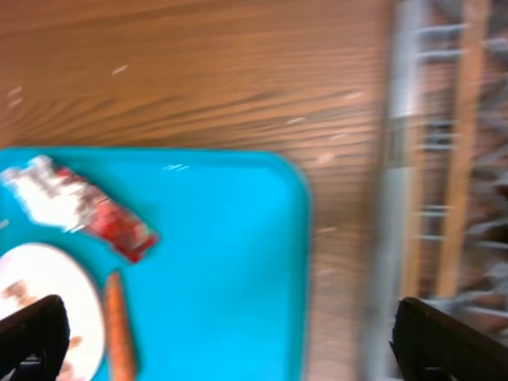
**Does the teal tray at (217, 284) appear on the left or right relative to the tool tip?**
Left

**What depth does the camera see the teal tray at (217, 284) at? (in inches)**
13.7 in

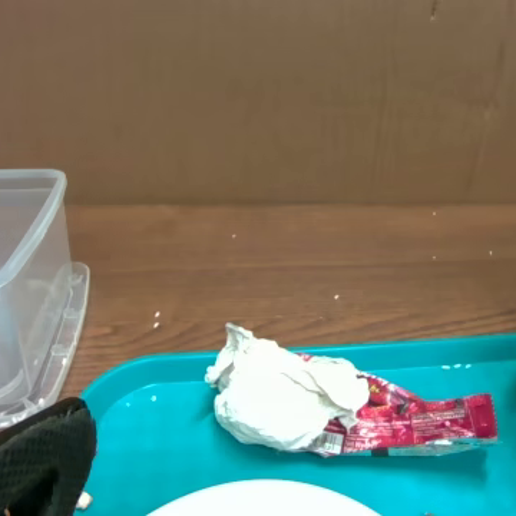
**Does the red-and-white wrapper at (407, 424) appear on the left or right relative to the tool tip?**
Right

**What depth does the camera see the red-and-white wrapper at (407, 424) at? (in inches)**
11.0 in

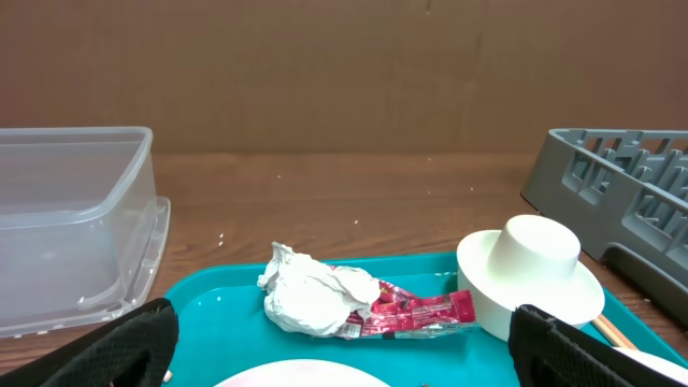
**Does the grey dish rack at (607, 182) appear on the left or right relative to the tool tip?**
Right

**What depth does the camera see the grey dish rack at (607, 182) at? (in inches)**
15.9 in

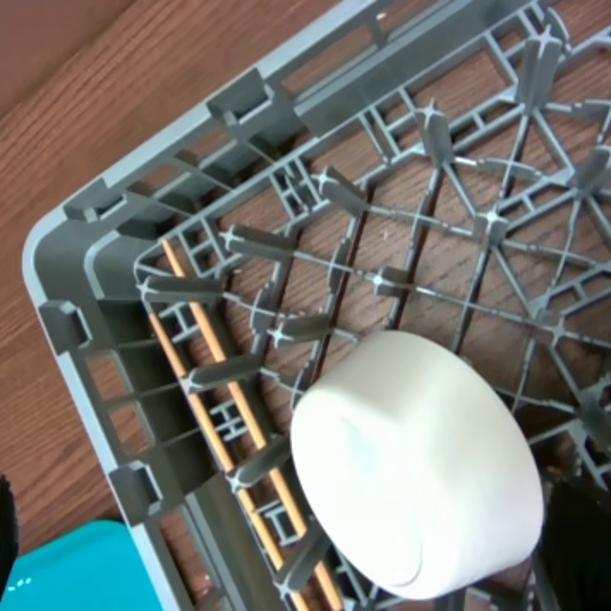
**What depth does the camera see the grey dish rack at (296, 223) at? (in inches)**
13.3 in

